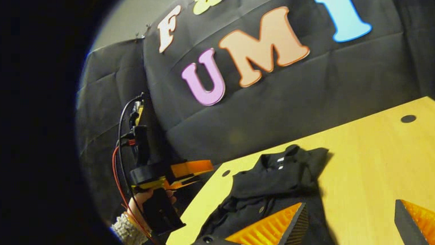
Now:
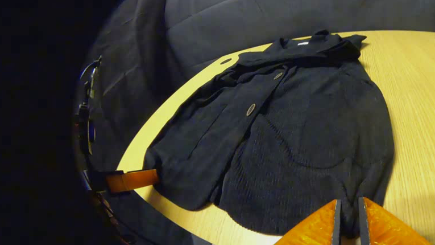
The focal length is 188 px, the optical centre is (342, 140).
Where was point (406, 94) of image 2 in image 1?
[348, 229]
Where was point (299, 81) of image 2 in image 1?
hidden
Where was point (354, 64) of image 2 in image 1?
[312, 196]
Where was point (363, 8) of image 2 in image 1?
[327, 102]
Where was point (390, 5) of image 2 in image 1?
[351, 90]
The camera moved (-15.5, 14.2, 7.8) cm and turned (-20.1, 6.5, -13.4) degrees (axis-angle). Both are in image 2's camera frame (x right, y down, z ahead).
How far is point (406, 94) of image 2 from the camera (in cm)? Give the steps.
Same point in image 1: (348, 229)
Lens distortion: too large to triangulate
Depth by eye: about 27.0 cm
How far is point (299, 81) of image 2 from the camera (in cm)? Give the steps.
Same point in image 1: hidden, so can't triangulate
Depth by eye: about 31.1 cm
